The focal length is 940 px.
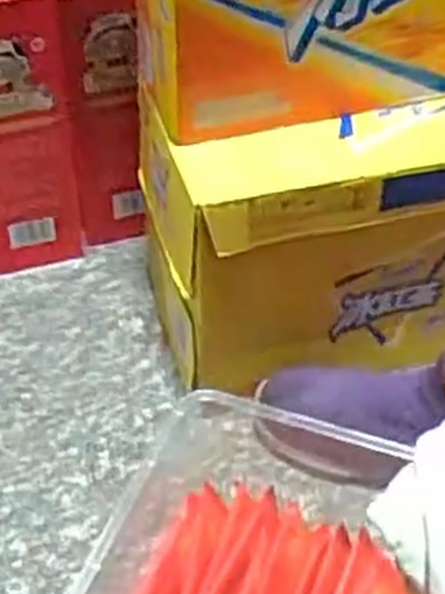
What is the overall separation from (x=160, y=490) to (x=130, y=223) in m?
0.339

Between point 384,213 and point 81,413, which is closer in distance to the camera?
point 384,213

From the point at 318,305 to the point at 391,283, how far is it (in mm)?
62

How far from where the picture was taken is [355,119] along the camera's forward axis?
0.757m

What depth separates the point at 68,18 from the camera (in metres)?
0.826

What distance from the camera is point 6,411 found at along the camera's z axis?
83.4 cm

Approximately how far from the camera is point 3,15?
2.651 feet

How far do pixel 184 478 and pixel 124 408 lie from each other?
0.095m

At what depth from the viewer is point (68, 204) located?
3.143 ft

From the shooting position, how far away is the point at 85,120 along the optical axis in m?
0.905

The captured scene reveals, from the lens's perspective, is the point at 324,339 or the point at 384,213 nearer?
the point at 384,213

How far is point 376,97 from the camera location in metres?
0.751

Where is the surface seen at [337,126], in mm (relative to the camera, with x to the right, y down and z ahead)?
(91, -135, 749)

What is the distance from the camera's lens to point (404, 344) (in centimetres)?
83.2

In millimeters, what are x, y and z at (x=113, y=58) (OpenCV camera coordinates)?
(-101, -222, 872)

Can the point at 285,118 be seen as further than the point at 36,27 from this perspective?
No

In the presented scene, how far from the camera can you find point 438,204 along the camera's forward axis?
73.0 centimetres

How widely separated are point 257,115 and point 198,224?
4.05 inches

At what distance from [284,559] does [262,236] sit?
0.231m

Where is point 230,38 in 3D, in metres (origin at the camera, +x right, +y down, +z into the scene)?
(0.005, -0.186, 0.678)

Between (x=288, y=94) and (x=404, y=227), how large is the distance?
13.7 centimetres
